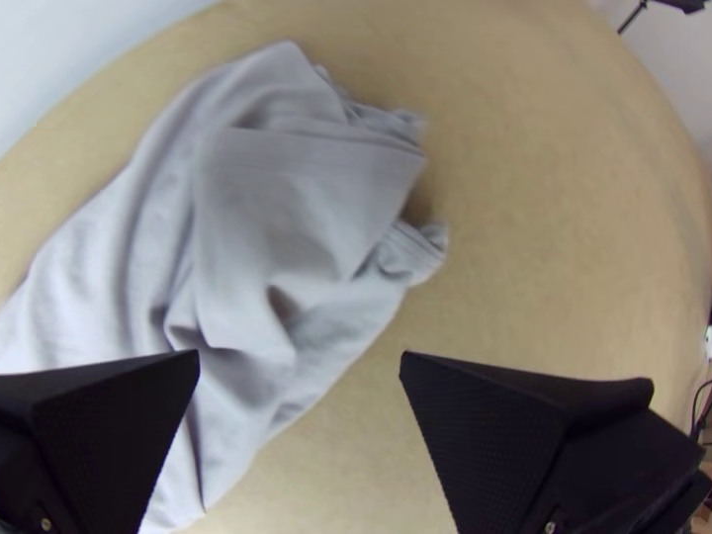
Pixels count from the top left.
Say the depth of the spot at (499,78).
26.8 cm

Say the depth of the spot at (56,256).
16.8 cm

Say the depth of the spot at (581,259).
24.4 cm

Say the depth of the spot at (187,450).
17.1 cm

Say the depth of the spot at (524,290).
23.0 cm

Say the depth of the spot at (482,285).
22.5 cm

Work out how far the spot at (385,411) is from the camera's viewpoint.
20.1 cm

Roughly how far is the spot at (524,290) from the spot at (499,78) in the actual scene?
19.7 cm

